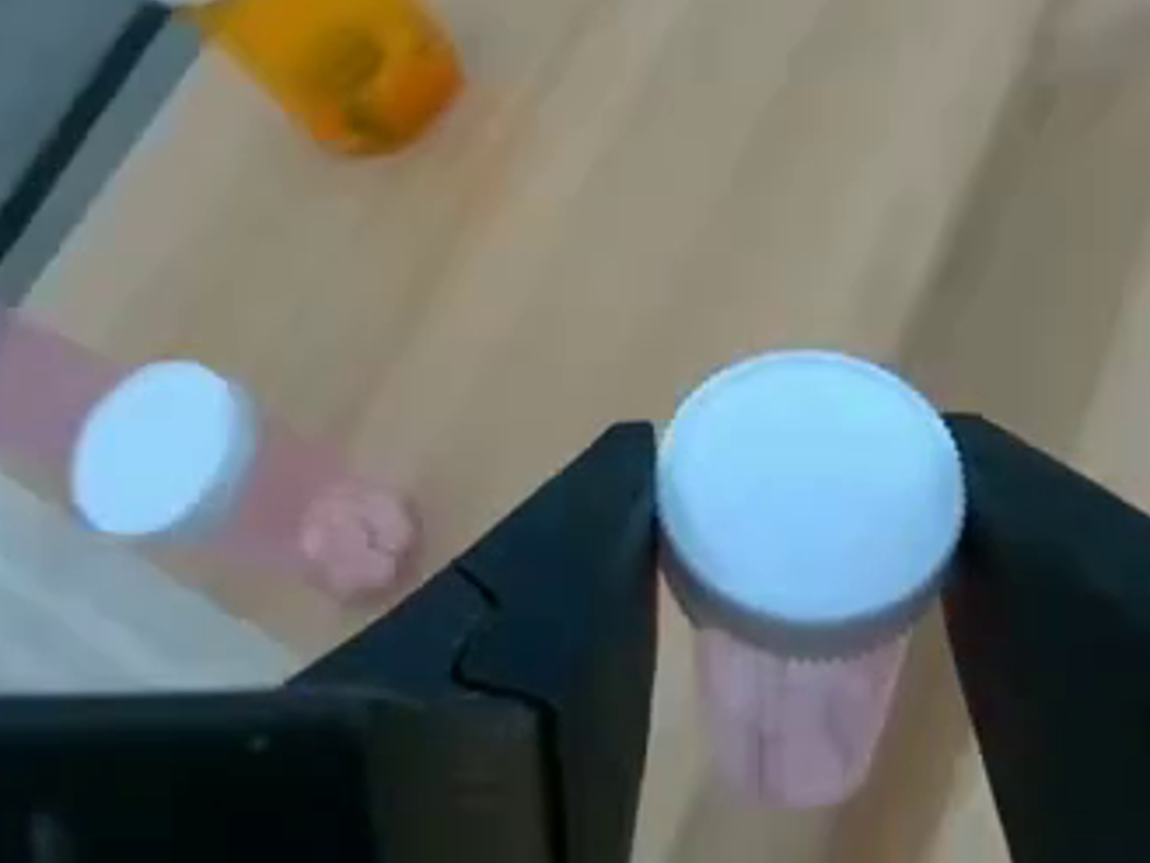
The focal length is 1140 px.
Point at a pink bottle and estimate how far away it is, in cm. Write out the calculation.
Pixel: (809, 459)
Edge pixels: (669, 579), (938, 579)
Size in pixels = 938 - 669 = 269 px
Actual size ≈ 2.2 cm
Distance from the camera = focal length * actual size / size in pixels = 1140 * 2.2 / 269 = 9.3 cm
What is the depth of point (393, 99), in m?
0.247
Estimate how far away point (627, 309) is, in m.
0.223
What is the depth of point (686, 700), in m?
0.189
